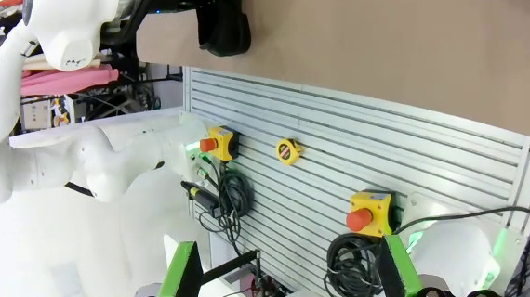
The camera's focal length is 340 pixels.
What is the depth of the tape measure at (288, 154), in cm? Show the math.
Physical span ≈ 5.9 cm
Endpoints: (288, 139), (288, 164)
Span in the image = 164 − 139 = 25 px
Distance from the camera = focal length × physical span / span in the image = 340 × 5.9 / 25 = 80.2 cm
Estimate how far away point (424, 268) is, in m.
0.448
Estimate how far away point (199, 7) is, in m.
0.575
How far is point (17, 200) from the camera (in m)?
1.406
